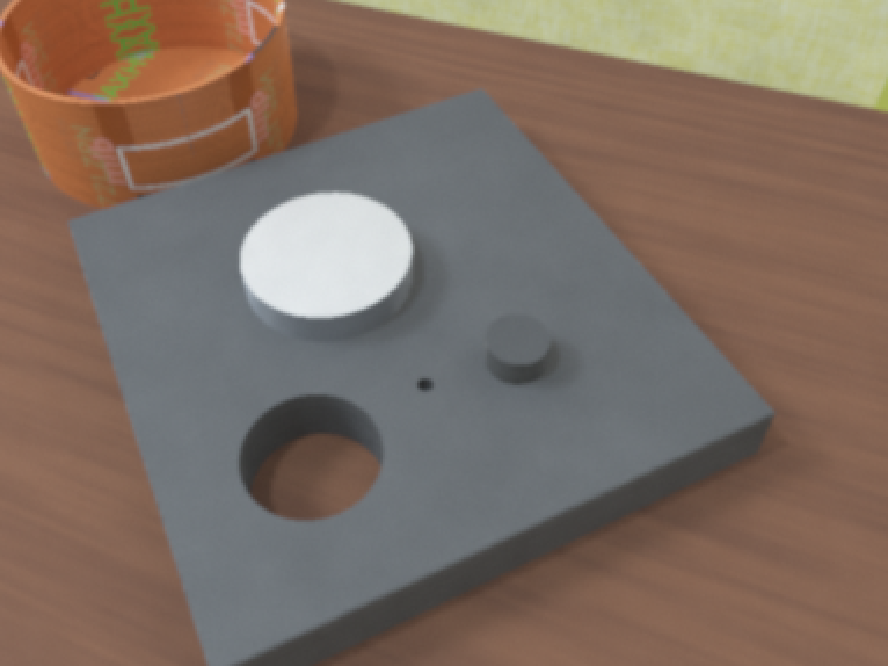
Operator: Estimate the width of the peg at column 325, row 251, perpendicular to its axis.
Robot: 0.046 metres.
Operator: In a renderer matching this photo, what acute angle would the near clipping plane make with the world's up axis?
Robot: 51°.
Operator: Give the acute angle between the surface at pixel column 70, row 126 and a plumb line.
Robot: 1°.
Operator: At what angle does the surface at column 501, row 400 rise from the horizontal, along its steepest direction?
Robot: 0°.
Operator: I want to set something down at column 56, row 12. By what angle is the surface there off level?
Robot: 89°.
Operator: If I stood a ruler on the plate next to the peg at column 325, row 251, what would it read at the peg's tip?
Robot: 0.010 metres.
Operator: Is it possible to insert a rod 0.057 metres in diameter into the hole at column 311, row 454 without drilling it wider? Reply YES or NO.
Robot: NO.
